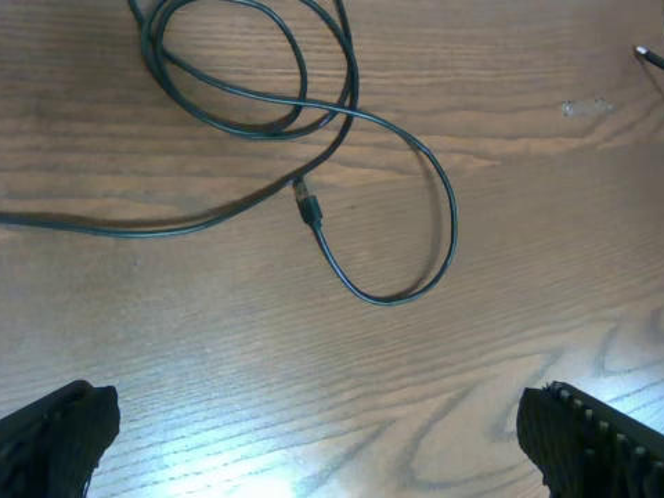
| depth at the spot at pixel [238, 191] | 0.308 m |
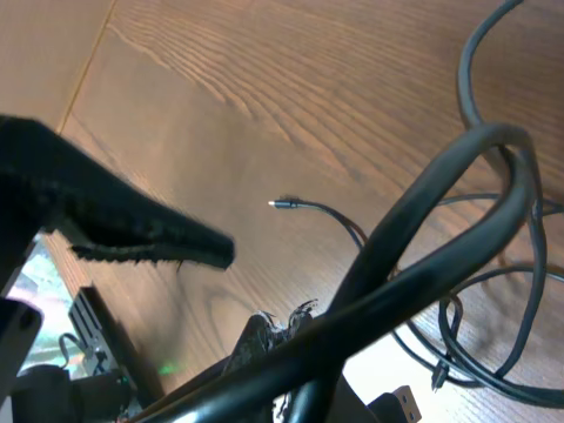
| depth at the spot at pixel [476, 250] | 0.080 m |
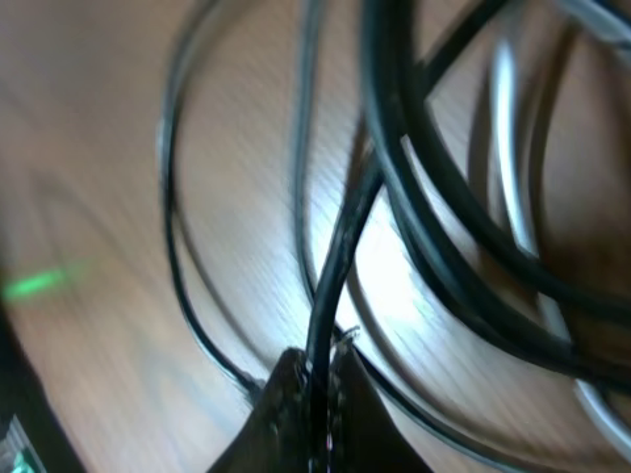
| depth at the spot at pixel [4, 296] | 0.315 m |
